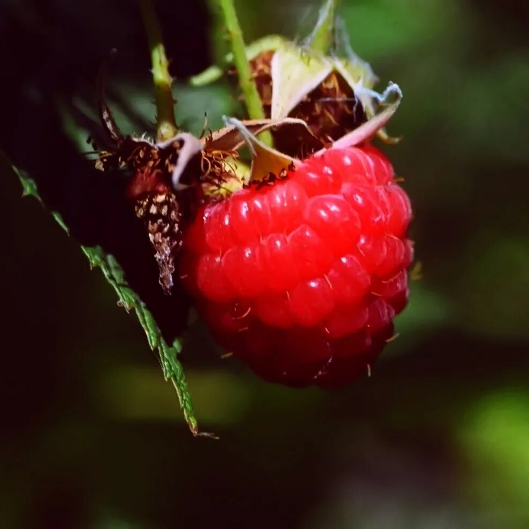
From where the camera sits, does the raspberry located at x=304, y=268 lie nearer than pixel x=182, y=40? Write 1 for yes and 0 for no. 1
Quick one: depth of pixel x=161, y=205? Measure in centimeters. 8
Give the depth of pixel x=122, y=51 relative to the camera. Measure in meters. 0.10
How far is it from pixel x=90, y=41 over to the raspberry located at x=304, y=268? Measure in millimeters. 34
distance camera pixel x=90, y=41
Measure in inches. 4
